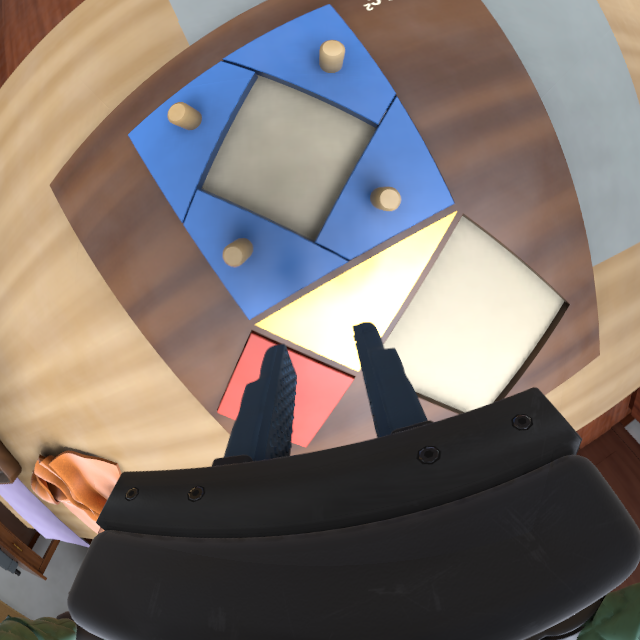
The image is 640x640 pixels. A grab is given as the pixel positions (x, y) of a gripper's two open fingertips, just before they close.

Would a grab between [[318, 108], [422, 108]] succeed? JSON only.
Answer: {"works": false, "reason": "misses"}

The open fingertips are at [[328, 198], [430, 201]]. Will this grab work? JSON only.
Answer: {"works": true}

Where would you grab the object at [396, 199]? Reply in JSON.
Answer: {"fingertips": [[379, 228], [383, 168]]}

